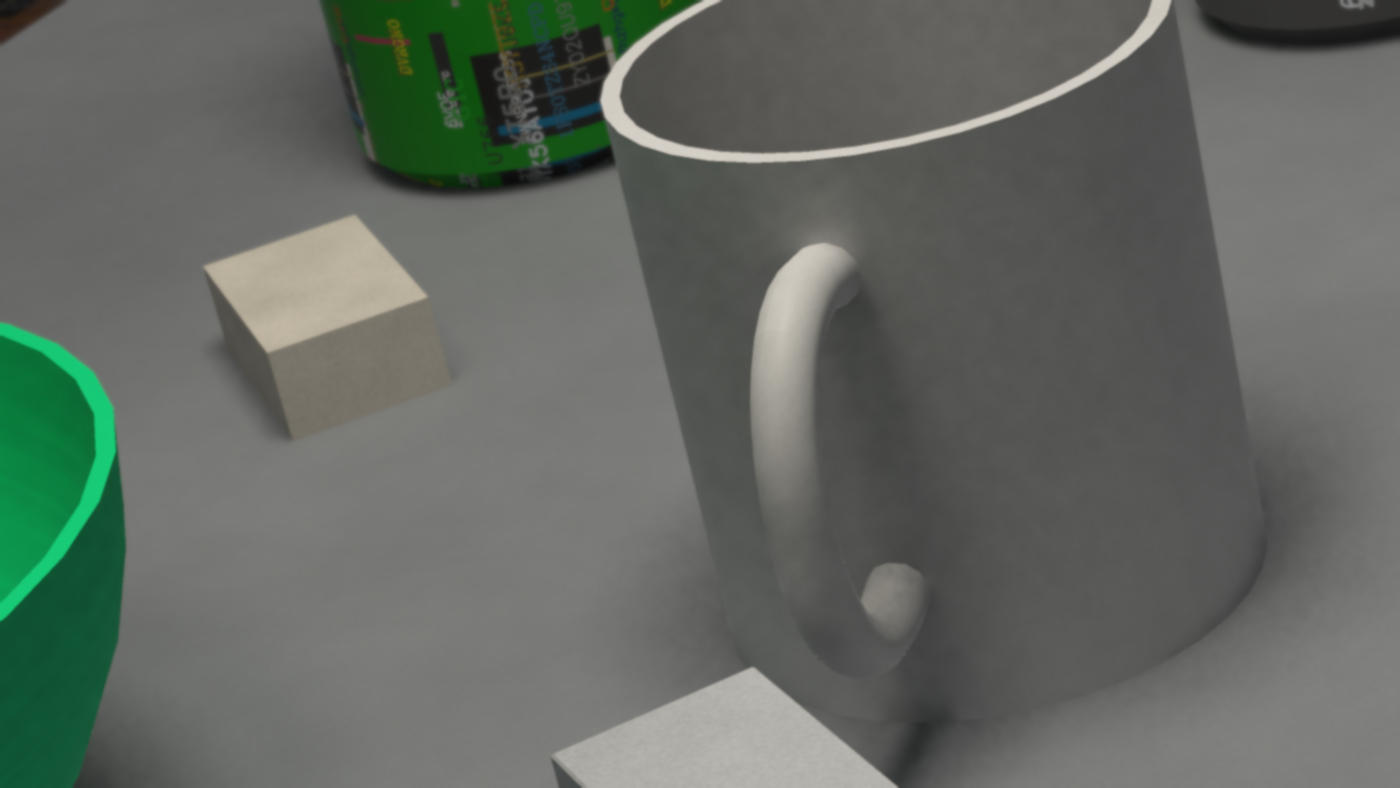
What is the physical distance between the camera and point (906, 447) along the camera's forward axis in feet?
1.857

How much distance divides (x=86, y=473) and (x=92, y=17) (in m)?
0.425

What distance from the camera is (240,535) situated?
700mm

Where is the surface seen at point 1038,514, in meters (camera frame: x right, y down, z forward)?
(0.051, 0.018, 0.571)

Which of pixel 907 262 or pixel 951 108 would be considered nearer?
pixel 907 262

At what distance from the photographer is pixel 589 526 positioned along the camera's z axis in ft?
2.207

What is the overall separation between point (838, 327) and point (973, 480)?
32 millimetres

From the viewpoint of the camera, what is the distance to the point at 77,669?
0.542 m

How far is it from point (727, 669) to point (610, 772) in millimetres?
93

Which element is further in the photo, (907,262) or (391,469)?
(391,469)

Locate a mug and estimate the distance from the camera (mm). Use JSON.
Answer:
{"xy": [943, 342], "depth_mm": 558}

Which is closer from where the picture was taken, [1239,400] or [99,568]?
[99,568]

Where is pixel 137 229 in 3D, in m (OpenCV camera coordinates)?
(-0.126, -0.037, 0.852)

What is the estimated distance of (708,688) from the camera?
1.773ft

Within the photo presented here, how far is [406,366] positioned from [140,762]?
12.8cm

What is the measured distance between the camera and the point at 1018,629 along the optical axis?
1.898 feet

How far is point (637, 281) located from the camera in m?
0.765

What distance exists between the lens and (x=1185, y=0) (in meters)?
0.839
